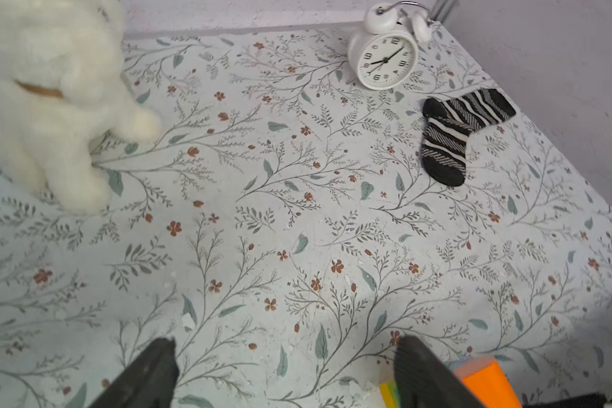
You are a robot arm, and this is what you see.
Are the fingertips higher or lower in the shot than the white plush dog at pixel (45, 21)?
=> lower
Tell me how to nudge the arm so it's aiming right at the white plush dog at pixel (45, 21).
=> left by 0.173 metres, then up by 0.082 metres
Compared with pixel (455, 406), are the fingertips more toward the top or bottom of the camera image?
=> top
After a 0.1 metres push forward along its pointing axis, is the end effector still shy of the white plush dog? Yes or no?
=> yes
